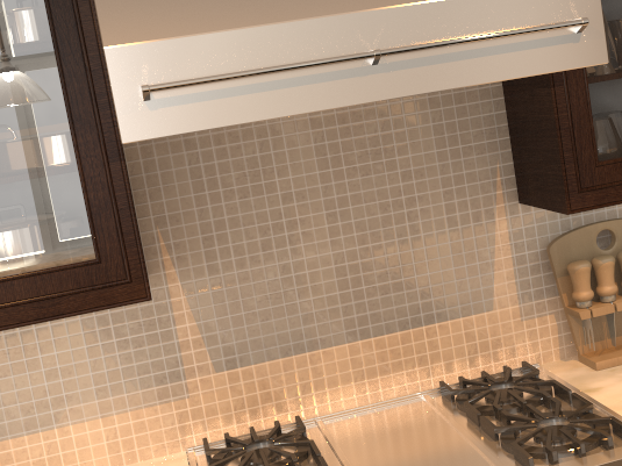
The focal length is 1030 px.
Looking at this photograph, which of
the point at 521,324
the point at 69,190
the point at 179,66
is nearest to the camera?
the point at 179,66

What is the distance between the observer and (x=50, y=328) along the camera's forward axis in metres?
2.41

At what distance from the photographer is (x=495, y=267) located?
8.47 feet

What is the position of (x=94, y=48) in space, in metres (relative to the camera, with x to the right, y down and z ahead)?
(-0.42, -0.36, 2.06)

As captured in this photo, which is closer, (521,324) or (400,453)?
(400,453)

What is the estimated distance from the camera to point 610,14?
88.7 inches

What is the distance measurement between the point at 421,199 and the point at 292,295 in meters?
0.40

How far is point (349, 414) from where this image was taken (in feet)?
8.30

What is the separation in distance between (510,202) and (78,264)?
1.08m

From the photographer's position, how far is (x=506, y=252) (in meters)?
2.59

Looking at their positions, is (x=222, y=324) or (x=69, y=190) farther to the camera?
(x=222, y=324)

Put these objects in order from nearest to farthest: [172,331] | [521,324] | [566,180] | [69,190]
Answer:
[69,190] → [566,180] → [172,331] → [521,324]

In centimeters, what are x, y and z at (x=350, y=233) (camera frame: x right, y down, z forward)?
(10, 0, 250)

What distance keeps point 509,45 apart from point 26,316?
1.09m

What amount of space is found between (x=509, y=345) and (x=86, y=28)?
4.28 feet

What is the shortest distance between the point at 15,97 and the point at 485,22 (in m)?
0.92

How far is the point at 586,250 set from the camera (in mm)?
2556

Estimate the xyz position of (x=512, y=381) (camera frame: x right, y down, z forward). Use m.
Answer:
(0.50, 0.37, 2.51)

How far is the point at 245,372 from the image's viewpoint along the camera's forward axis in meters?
2.50

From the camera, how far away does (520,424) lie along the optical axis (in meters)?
2.21

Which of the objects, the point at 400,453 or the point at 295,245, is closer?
the point at 400,453

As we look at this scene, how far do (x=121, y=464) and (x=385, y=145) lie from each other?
38.5 inches

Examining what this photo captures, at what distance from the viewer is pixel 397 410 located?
2493 mm
